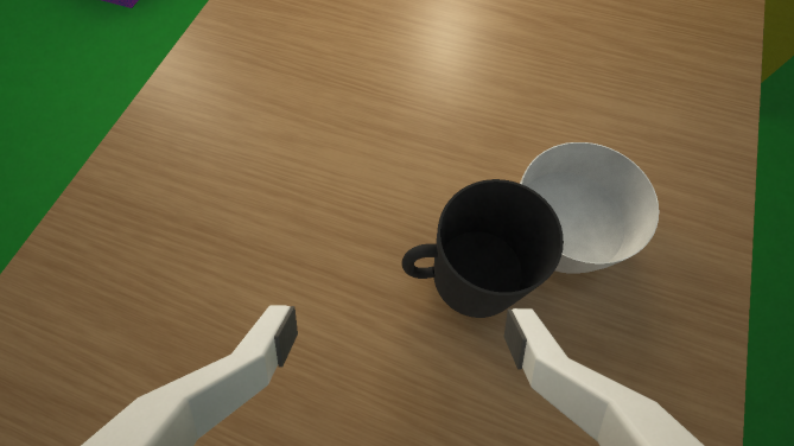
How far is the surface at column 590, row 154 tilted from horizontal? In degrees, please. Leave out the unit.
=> 87
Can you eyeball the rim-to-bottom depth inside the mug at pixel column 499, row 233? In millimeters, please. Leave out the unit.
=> 97
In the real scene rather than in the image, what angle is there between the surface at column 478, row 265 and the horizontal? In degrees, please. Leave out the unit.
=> 0
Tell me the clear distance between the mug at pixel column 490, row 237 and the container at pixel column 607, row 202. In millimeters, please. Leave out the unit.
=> 5
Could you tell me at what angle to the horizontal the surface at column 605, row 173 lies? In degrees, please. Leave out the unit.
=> 83
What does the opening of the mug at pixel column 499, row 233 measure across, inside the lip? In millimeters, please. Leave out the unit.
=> 82
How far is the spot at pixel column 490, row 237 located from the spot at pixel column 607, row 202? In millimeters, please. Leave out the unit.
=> 126
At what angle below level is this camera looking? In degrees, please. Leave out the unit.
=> 66
